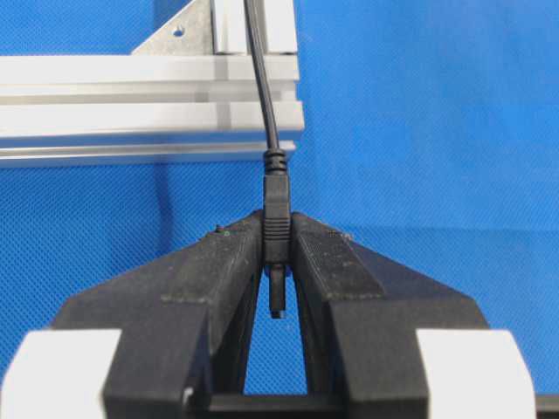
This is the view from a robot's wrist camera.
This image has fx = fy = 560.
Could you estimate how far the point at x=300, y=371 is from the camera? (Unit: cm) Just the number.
19.1
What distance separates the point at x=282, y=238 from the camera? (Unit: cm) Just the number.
14.7
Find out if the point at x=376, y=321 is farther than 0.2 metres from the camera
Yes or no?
no
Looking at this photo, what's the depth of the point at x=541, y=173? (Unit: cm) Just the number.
23.0
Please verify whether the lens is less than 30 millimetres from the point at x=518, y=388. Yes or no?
no
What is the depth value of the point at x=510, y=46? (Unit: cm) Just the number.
24.9
